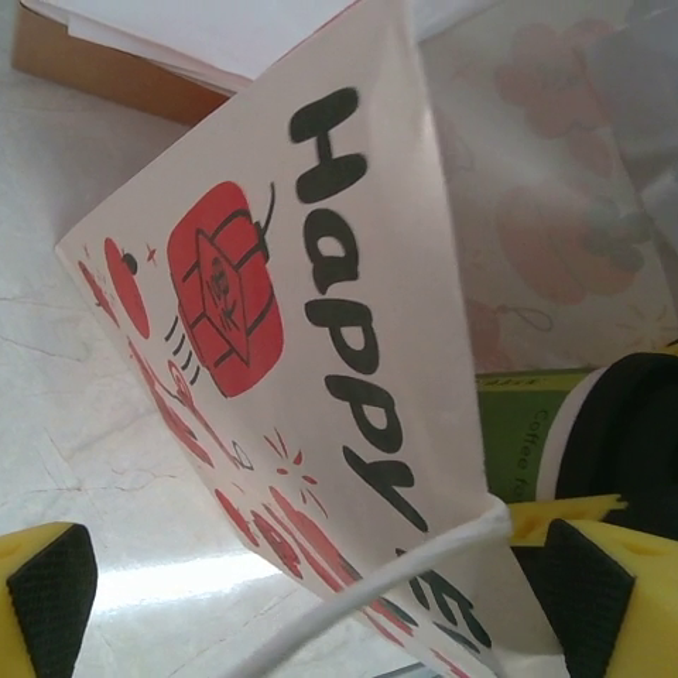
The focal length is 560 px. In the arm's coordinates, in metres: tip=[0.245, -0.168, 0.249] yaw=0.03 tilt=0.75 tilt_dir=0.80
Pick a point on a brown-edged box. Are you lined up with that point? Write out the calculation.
Brown-edged box: pixel (112, 72)
Where the gripper would land if lowered vertically: (66, 425)
Offset right in the picture ≈ 0.013 m
Offset up in the picture ≈ 0.173 m
Picture right, in the arm's axes = (cos(yaw), sin(yaw)) = (cos(0.03), sin(0.03)) = (1.000, 0.030)
Picture up, in the arm's axes = (-sin(yaw), cos(yaw)) = (-0.030, 1.000)
Move = offset right · picture right + offset up · picture up = 0.013 · (1.000, 0.030) + 0.173 · (-0.030, 1.000) = (0.008, 0.173) m
Target = tip + move = (0.245, -0.168) + (0.008, 0.173) = (0.253, 0.005) m
Length of the move = √(0.008² + 0.173²) = 0.173 m
Lined up (within 0.02 m)? 0.173 ≥ 0.02, so no
